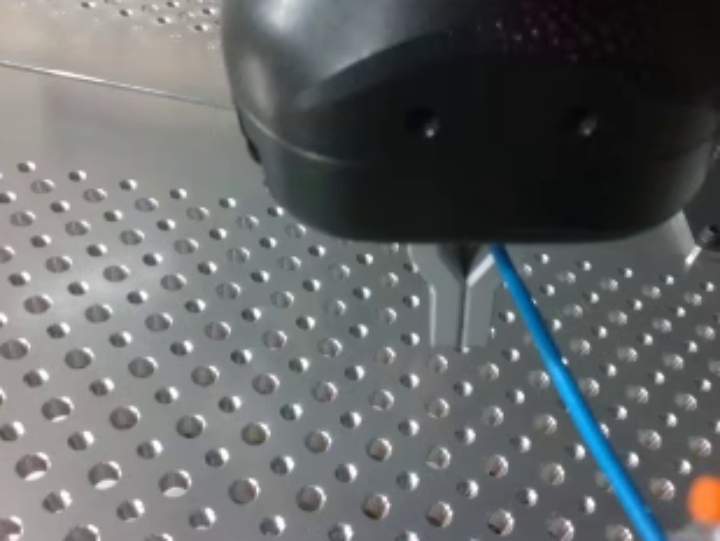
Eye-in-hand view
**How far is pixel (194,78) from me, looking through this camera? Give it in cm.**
about 36.6 cm

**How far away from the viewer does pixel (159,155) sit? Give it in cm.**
about 32.0 cm

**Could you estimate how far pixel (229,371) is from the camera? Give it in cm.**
about 24.3 cm

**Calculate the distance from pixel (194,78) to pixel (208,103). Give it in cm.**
about 2.2 cm

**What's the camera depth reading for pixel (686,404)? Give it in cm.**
about 27.0 cm

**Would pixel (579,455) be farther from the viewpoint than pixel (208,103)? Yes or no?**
no

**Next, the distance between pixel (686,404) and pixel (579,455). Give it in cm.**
about 5.9 cm

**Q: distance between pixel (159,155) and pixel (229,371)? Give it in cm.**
about 12.2 cm

